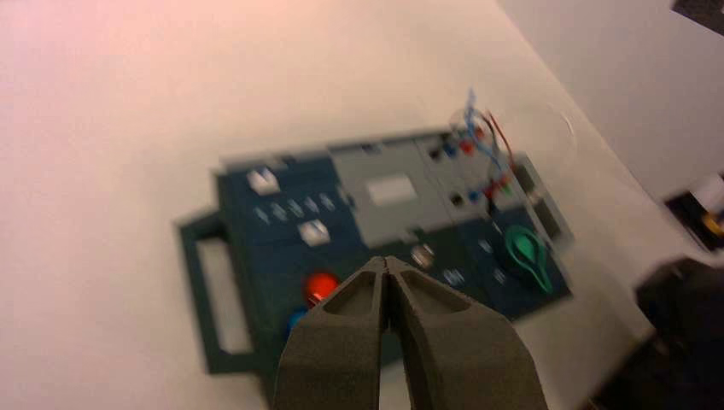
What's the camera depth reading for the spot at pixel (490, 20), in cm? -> 68.9cm
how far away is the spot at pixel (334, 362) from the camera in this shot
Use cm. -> 7.1cm
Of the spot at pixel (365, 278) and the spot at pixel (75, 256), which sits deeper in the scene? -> the spot at pixel (75, 256)
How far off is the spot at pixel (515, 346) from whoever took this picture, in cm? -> 7.7cm
